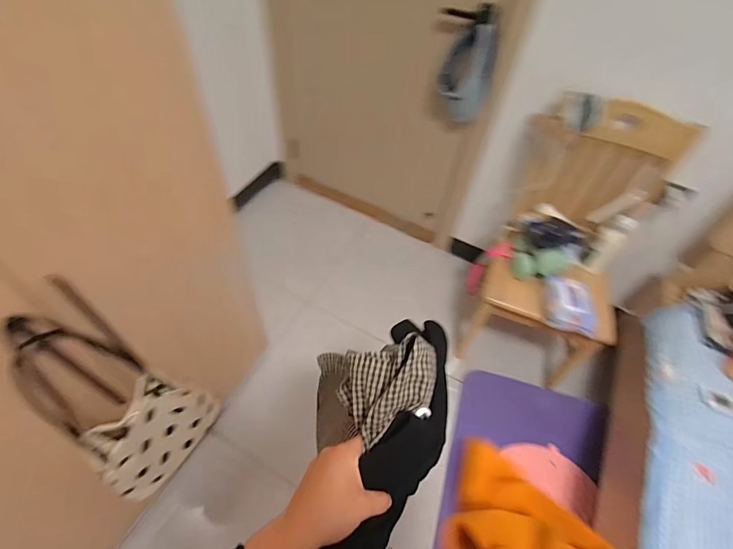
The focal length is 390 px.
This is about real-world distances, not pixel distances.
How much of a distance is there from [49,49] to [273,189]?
127.5cm

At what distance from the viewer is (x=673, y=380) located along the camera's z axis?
1.03 metres

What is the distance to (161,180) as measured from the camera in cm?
75.7

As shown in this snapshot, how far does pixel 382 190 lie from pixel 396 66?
0.52 metres

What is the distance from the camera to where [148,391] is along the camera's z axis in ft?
2.46

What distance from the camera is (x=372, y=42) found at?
1.40 meters

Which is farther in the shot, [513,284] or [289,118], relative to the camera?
[289,118]

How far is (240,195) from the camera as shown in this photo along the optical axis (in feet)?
6.00

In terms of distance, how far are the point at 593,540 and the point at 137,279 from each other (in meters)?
0.81

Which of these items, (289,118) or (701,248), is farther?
(289,118)

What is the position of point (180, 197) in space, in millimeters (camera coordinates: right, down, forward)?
(-383, -159, 794)

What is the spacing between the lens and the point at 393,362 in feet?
1.38

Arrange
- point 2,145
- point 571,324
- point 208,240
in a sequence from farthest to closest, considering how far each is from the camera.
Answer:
point 571,324 > point 208,240 > point 2,145

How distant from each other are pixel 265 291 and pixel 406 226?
2.323 ft

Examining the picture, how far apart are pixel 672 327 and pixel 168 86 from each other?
1421mm

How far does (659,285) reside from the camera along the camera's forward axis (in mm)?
1335

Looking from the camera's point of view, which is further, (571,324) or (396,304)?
(396,304)

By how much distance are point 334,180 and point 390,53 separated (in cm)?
63.7

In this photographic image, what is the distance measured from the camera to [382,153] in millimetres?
1655

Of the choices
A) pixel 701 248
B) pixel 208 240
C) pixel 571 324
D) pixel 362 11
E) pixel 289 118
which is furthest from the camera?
pixel 289 118

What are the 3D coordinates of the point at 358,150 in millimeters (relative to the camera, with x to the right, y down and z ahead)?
(-34, -547, 1697)

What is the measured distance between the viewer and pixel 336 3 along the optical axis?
136.9 cm

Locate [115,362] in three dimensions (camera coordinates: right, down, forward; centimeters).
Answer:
(-49.5, 17.4, 76.2)
